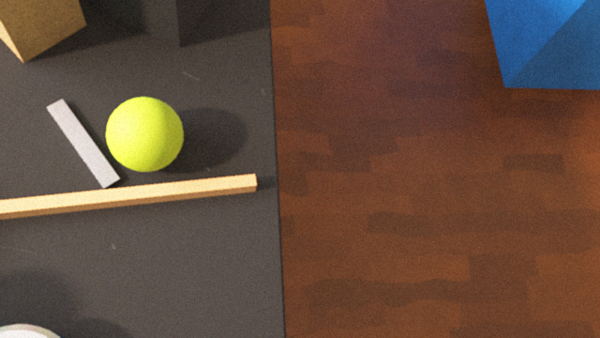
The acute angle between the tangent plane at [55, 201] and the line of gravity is 89°.
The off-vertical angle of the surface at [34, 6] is 0°.
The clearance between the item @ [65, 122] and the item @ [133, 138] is 1.1 cm.
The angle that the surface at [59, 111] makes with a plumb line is 90°.
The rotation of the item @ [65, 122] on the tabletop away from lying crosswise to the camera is 51°.
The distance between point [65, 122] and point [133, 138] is 8.4 cm.
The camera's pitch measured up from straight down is 24°.
